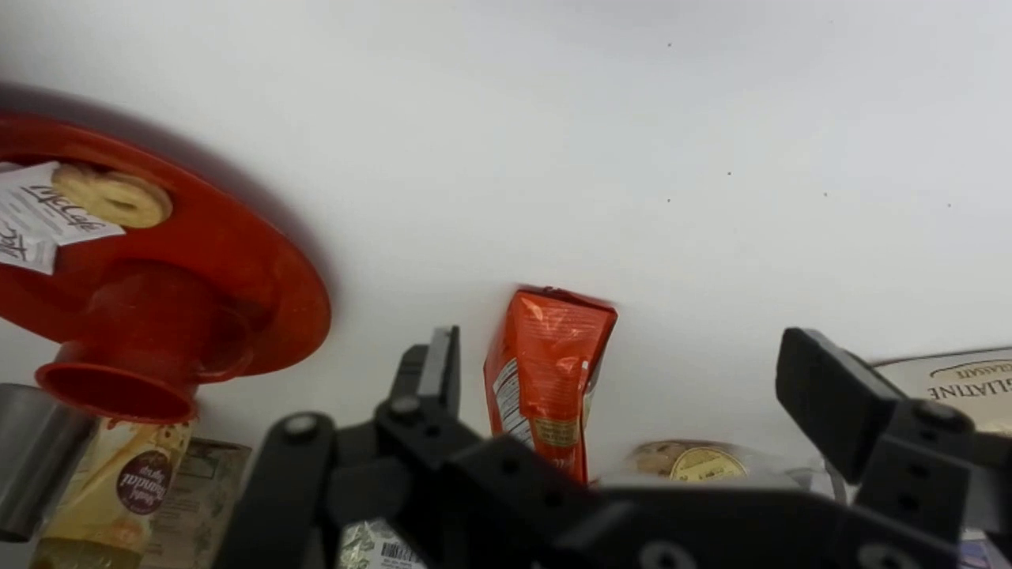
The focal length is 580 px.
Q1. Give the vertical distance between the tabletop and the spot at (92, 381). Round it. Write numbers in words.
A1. seven centimetres

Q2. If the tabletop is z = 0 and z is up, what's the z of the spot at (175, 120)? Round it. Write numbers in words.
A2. zero centimetres

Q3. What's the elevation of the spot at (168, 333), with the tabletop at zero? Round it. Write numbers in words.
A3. five centimetres

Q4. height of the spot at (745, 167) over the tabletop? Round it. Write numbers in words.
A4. zero centimetres

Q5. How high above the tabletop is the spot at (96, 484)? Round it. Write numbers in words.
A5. nine centimetres

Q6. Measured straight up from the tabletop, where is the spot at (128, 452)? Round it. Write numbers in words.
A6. six centimetres

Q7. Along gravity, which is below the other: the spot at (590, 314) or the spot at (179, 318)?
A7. the spot at (590, 314)

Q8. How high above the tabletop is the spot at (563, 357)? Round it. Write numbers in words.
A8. five centimetres

